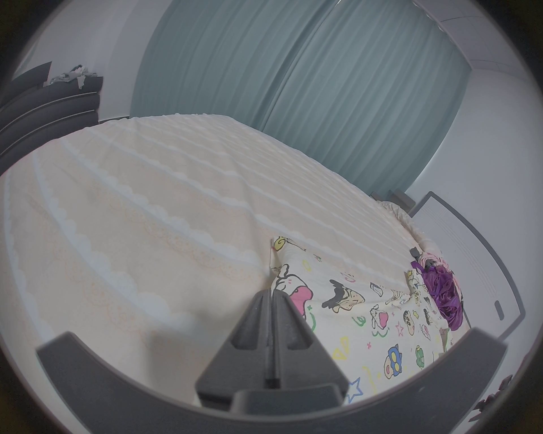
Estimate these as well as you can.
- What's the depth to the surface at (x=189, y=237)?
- 13.5 centimeters.
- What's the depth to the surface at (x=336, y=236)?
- 28.1 centimeters.
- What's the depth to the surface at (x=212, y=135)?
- 41.2 centimeters.
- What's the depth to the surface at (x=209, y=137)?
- 38.8 centimeters.
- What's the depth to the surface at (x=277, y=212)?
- 24.6 centimeters.
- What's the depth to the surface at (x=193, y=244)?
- 13.2 centimeters.
